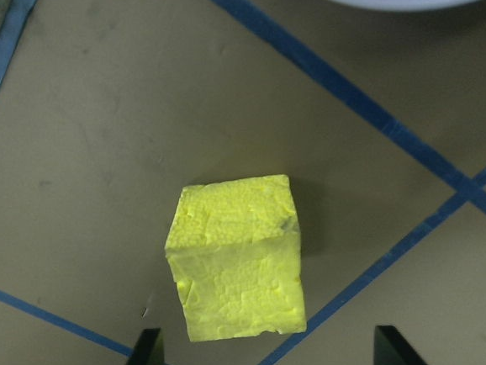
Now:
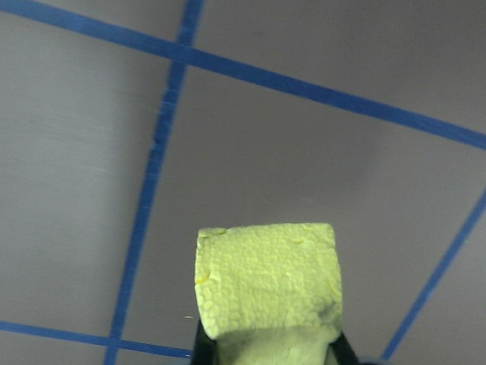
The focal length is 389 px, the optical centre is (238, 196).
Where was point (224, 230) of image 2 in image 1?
moved
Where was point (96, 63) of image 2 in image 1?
[394, 173]
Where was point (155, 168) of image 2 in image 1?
[378, 274]
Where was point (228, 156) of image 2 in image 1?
[448, 286]
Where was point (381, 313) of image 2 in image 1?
out of view
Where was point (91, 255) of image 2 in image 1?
hidden
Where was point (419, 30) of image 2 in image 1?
out of view
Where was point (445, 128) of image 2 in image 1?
out of view
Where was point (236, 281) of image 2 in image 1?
moved
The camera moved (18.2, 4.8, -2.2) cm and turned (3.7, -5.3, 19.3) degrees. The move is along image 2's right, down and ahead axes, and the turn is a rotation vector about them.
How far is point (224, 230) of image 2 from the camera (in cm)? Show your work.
Match in image 1: it moved, so can't triangulate
Depth by eye ≈ 17.2 cm
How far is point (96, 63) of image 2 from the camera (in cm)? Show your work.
Match in image 1: (394, 173)
Lens distortion: small
Corrected for the turn = (394, 173) rotated by (-3.7, 5.3, -19.3) degrees = (423, 139)
Disparity in x = 423 − 96 = 327 px
Pixels from centre = 423 − 238 = 185 px
Depth = (focal length × move right − pixels from centre × move ahead) ÷ disparity = (389 × 18.2 − 185 × (-2.2)) ÷ 327 = (7079.8 − (-407)) ÷ 327 = 7486.8 ÷ 327 = 22.9 cm
